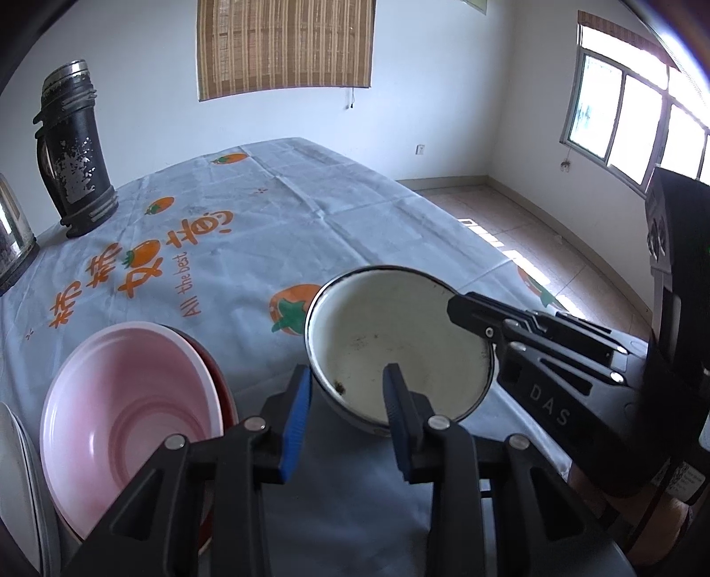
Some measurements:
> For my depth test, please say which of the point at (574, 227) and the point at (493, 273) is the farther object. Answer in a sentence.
Between the point at (574, 227) and the point at (493, 273), the one lying at greater depth is the point at (574, 227).
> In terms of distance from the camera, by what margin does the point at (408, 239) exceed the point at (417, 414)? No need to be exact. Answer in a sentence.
The difference in camera distance, the point at (408, 239) minus the point at (417, 414), is 8 inches.
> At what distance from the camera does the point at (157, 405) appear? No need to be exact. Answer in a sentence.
The scene depth at the point at (157, 405) is 5 inches.
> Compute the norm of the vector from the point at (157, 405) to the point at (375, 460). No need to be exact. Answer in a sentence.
The segment joining the point at (157, 405) and the point at (375, 460) has a length of 5 inches.
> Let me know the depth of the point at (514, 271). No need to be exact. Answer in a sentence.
The camera is separated from the point at (514, 271) by 11 inches.
